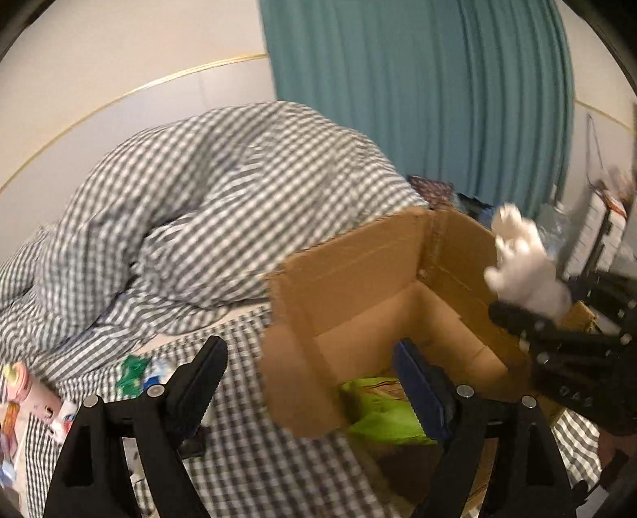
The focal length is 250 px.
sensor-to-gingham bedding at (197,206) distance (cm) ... 35.4
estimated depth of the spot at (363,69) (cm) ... 114.5
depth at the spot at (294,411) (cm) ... 14.4
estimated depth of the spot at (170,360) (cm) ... 34.3
